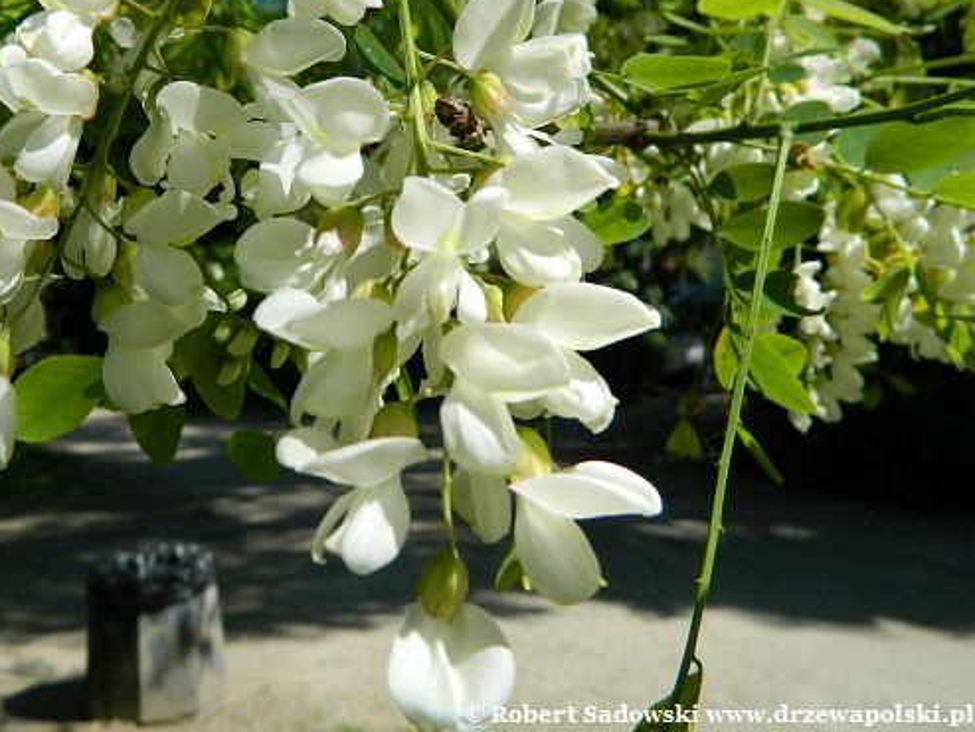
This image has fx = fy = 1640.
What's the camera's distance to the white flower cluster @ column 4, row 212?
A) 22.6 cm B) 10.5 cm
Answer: A
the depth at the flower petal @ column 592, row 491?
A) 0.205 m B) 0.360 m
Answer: A
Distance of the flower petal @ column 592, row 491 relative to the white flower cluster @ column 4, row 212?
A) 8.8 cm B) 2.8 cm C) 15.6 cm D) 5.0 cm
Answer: A
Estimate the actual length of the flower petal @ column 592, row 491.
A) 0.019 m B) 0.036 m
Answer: A
